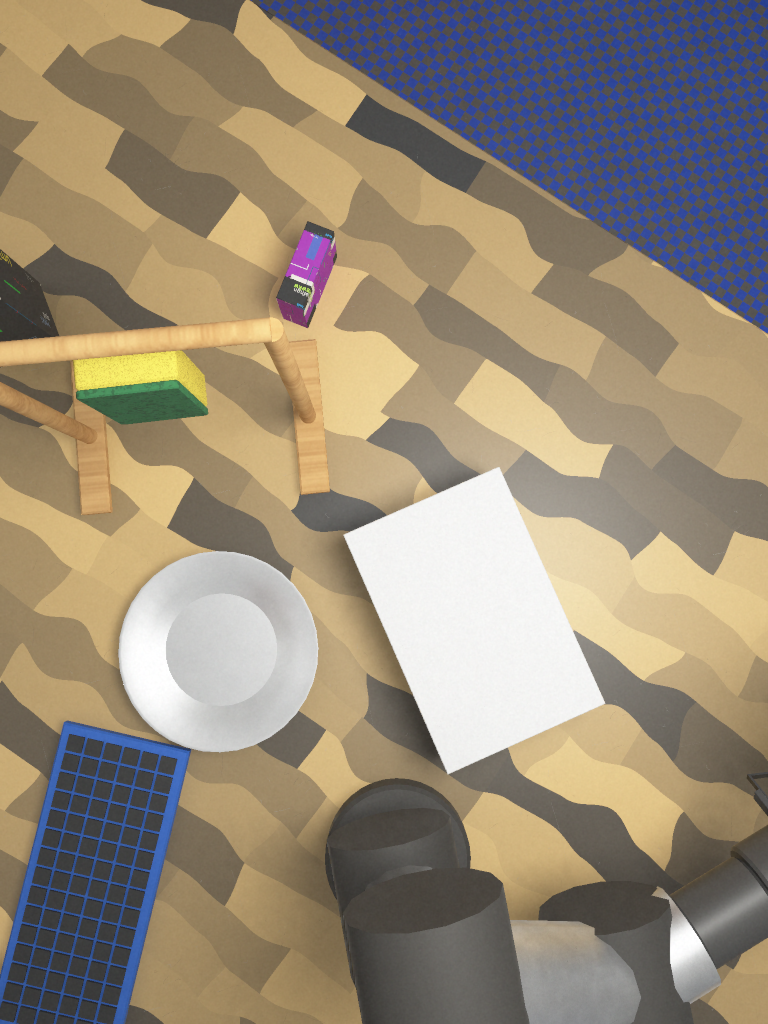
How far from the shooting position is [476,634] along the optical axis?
841 millimetres

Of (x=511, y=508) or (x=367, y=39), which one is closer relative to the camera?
(x=511, y=508)

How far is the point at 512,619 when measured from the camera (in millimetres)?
843

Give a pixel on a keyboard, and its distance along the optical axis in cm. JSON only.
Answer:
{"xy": [91, 878], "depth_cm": 89.4}

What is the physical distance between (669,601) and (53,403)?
673 millimetres

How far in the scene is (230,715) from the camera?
35.89 inches

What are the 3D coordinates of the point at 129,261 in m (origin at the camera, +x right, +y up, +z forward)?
(-0.269, 0.265, 0.950)

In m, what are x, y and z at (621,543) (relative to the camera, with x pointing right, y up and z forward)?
(0.247, -0.033, 0.935)

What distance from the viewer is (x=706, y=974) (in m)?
0.709

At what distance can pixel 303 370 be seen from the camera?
93.2 cm

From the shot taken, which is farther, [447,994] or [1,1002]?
[1,1002]

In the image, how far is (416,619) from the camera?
0.842 metres

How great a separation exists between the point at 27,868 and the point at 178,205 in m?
0.696

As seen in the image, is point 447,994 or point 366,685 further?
point 366,685

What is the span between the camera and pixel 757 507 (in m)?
0.939

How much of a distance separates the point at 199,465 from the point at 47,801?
0.369m

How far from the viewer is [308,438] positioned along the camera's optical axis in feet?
3.042

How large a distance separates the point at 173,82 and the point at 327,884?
2.806 feet

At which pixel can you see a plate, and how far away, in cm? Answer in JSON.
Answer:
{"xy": [218, 651], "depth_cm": 92.0}
